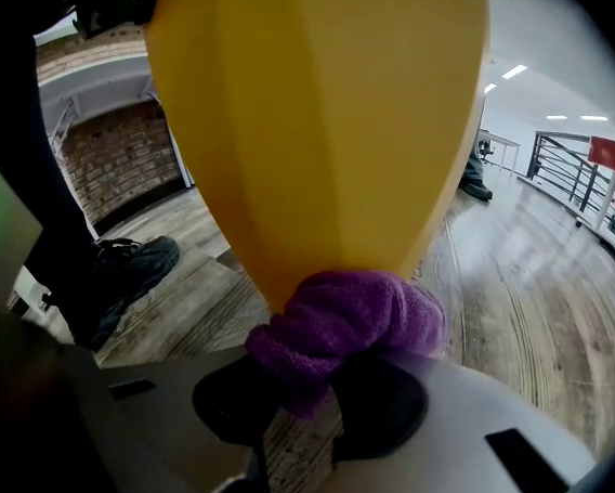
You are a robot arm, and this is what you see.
Operator: What is the depth separation between the purple cloth at (345, 316) and point (450, 275), the farther of the two, in inches? Reply in plain English.
Robot: It's 4.8 inches deeper.
Operator: How far does point (362, 296) lie from the point of view of this shot, in inches? Reply in plain English.
Robot: Depth: 3.2 inches.
Operator: For my depth test, please say which of point (335, 370) and point (165, 231) is the farther object. Reply in plain English.
Robot: Probably point (165, 231).
Operator: Report the depth value at point (262, 362). (Unit: inches) Reply in plain English.
Robot: It's about 2.5 inches away.
Operator: From the purple cloth at (345, 316), how far is point (165, 231), in inches? Reply in plain English.
Robot: Around 24.1 inches.
